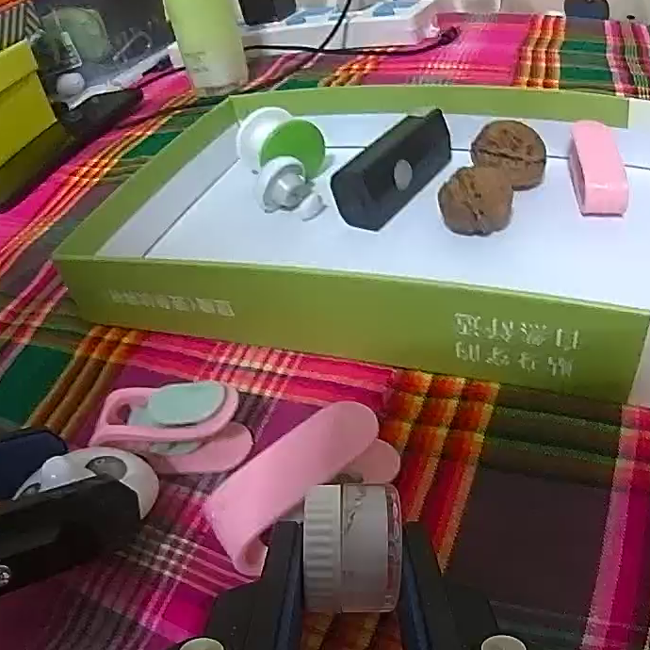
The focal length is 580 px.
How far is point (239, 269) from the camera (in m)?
0.164
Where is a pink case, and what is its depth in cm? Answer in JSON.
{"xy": [286, 483], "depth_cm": 13.0}
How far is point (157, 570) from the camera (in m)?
0.145
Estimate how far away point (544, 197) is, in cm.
22.1
